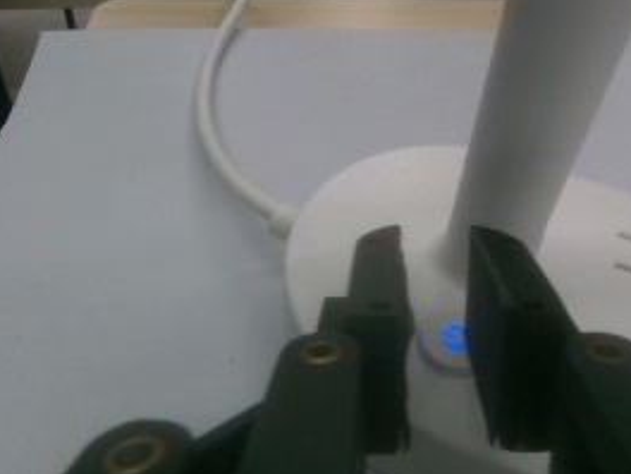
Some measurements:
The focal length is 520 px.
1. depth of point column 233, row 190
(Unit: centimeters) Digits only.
18.1
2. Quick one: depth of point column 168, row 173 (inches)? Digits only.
8.1
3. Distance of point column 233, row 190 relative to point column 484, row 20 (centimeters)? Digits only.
24.6
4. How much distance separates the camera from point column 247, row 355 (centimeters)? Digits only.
15.2
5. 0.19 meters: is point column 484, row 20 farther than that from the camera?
yes
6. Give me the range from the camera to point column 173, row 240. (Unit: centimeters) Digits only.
18.3
